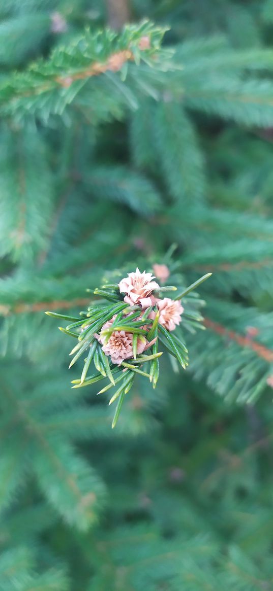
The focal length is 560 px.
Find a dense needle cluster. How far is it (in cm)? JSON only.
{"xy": [129, 331], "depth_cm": 14.5}
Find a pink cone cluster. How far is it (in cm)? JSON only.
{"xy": [145, 300], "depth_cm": 15.7}
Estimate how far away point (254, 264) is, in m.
0.230
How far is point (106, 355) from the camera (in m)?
0.153
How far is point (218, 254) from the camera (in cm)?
22.9
